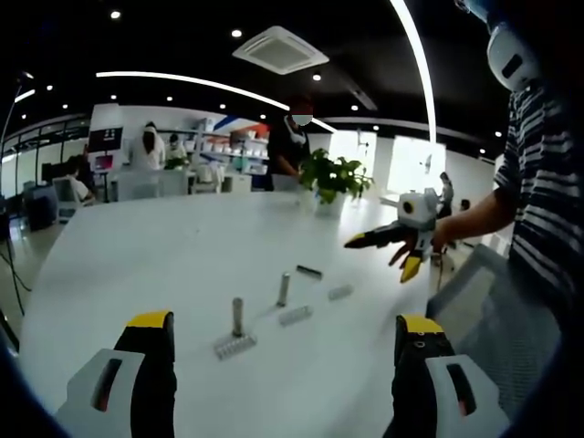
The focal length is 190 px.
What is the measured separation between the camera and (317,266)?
42.7 cm

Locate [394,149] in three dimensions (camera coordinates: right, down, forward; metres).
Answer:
(2.663, -1.970, 4.093)

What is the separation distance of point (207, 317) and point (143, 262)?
21.4 cm

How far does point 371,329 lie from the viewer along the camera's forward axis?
0.243m

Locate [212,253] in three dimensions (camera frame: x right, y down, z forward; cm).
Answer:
(-17.8, 6.1, 41.6)

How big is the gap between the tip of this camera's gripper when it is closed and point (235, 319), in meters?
0.120

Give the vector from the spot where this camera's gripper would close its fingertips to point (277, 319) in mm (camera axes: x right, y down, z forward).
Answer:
(-20, 74, 138)

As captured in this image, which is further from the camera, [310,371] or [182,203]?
[182,203]

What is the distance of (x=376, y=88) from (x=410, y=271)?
4157 millimetres

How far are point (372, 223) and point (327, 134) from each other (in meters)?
5.145

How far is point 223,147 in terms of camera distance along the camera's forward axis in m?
4.492

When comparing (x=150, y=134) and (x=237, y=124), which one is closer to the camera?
(x=150, y=134)

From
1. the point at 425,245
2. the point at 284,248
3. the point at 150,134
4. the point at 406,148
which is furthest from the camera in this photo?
the point at 406,148

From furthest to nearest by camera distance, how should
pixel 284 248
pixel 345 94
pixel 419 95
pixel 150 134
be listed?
pixel 345 94 → pixel 419 95 → pixel 150 134 → pixel 284 248

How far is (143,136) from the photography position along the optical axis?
1594mm

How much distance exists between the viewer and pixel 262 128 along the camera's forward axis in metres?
4.873

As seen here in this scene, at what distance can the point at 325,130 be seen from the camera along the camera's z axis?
5.233 meters

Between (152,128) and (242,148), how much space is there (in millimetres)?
2461

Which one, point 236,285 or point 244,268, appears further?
point 244,268

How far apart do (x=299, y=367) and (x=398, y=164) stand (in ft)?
16.523

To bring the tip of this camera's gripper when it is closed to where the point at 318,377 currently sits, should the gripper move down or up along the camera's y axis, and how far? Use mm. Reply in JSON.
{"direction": "down", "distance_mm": 109}

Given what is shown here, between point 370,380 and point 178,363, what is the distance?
0.219 meters

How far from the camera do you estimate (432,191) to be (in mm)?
281

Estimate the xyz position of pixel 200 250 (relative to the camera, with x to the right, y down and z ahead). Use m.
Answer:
(-0.210, 0.056, 0.418)

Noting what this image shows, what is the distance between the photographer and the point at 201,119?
4072mm

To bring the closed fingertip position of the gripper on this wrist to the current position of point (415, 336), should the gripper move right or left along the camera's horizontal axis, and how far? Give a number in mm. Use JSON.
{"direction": "right", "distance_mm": 61}

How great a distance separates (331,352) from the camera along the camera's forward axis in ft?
0.663
